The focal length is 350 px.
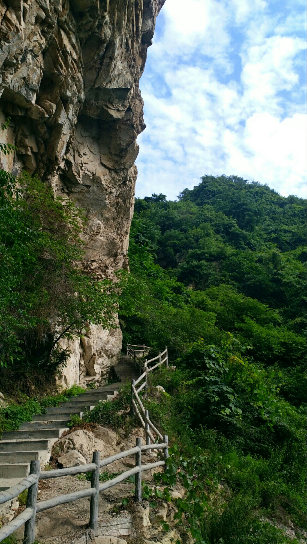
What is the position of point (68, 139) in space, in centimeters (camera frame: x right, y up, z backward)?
(-319, 499, -1323)

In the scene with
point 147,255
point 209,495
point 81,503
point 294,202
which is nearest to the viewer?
point 81,503

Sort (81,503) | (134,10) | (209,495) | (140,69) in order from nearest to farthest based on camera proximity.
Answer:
(81,503)
(209,495)
(134,10)
(140,69)

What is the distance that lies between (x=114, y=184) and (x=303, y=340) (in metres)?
11.7

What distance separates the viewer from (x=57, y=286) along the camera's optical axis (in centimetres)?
995

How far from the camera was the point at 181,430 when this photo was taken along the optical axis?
7.96 m

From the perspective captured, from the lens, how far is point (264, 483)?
6.72m

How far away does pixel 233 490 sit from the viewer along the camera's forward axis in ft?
20.8

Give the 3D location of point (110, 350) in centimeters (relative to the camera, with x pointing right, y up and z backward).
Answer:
(-199, -365, -1642)

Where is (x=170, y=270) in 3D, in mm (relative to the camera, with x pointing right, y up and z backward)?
(1685, 146, -34312)

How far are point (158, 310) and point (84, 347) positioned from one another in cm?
654

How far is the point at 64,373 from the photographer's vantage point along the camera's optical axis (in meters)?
11.9

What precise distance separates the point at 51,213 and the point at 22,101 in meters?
3.26

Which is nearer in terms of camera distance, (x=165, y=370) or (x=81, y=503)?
(x=81, y=503)

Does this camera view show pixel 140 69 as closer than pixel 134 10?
No

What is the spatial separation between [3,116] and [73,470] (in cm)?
961

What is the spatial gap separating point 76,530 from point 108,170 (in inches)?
571

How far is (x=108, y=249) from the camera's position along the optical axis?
16547mm

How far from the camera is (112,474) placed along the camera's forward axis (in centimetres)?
576

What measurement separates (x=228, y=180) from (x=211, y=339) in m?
52.8

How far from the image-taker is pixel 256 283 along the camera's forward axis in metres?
27.6

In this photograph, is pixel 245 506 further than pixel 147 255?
No

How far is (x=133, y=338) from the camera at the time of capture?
65.3 feet
